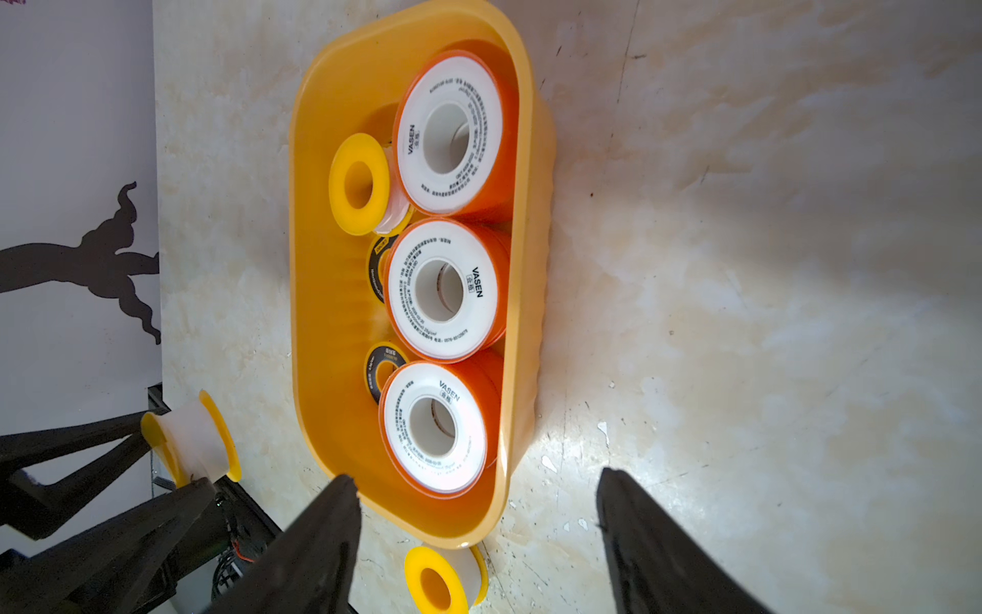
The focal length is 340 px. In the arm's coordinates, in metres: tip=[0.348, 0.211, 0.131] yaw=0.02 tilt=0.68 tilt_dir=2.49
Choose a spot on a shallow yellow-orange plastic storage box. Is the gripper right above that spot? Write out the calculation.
Shallow yellow-orange plastic storage box: pixel (363, 71)
Going straight down, the gripper lands at: (593, 382)
Offset right in the image: about -0.122 m
Offset up in the image: about 0.166 m
Image right, in the arm's axes = (cos(yaw), sin(yaw)) = (cos(0.02), sin(0.02)) = (1.000, 0.020)
Image up, in the arm's axes = (-sin(yaw), cos(yaw)) = (-0.020, 1.000)
Move = offset right * image right + offset up * image up = -0.122 * (1.000, 0.020) + 0.166 * (-0.020, 1.000) = (-0.125, 0.164) m
New position = tip + move = (0.348, 0.211) + (-0.125, 0.164) = (0.223, 0.375) m
Distance to move = sqrt((-0.125)^2 + 0.164^2) = 0.206 m
Lined up (within 0.02 m)? 0.206 >= 0.02, so no
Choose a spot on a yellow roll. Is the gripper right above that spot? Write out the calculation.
Yellow roll: pixel (445, 574)
Going straight down, the gripper lands at: (593, 382)
Offset right in the image: about -0.090 m
Offset up in the image: about -0.133 m
Image right, in the arm's axes = (cos(yaw), sin(yaw)) = (cos(0.02), sin(0.02)) = (1.000, 0.020)
Image up, in the arm's axes = (-sin(yaw), cos(yaw)) = (-0.020, 1.000)
Move = offset right * image right + offset up * image up = -0.090 * (1.000, 0.020) + (-0.133) * (-0.020, 1.000) = (-0.087, -0.135) m
New position = tip + move = (0.348, 0.211) + (-0.087, -0.135) = (0.261, 0.076) m
Distance to move = sqrt((-0.087)^2 + (-0.135)^2) = 0.161 m
Lined up (within 0.02 m)? 0.161 >= 0.02, so no
